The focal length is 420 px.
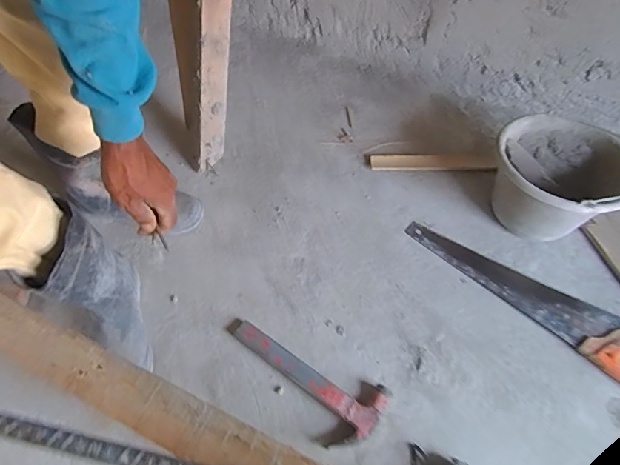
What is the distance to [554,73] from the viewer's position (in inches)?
36.53

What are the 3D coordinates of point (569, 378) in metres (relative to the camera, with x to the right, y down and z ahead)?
(0.430, 0.243, 0.705)

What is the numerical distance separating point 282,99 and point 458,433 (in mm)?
828

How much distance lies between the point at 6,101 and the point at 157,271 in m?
0.740

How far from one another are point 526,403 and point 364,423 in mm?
270

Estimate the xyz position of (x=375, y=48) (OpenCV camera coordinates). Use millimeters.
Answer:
(167, -467, 1073)

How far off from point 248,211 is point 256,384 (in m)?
0.357

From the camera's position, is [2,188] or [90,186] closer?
[2,188]

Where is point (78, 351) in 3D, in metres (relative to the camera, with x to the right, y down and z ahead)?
(-0.316, 0.163, 0.576)

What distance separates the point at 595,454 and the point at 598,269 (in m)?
0.339

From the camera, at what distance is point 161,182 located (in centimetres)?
47.1

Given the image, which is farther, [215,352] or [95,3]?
[215,352]

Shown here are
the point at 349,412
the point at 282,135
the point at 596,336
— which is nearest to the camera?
the point at 349,412

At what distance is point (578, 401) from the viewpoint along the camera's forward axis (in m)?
0.684

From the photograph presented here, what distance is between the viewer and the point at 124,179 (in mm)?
440

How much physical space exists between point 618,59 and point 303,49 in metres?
0.718

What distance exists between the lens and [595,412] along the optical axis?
0.677 meters

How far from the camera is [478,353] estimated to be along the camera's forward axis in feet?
2.387

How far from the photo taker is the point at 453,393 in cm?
69.5

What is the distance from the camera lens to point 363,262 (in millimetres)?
820

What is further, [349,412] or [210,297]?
[210,297]

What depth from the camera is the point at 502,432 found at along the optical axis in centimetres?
66.0

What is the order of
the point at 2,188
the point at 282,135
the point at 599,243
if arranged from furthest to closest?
the point at 282,135, the point at 599,243, the point at 2,188
